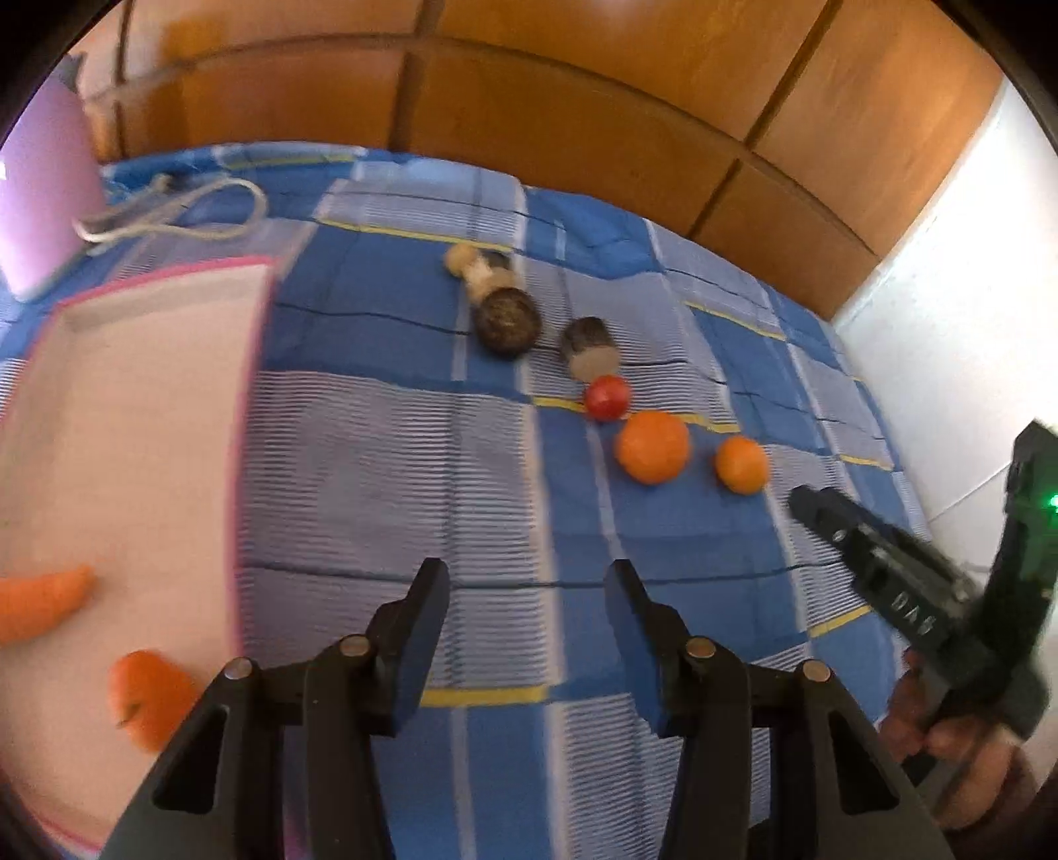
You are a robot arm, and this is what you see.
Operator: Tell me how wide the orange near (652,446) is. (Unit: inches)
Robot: 1.6
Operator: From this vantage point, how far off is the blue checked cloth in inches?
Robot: 7.4
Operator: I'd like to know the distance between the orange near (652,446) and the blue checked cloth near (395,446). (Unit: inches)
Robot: 5.1
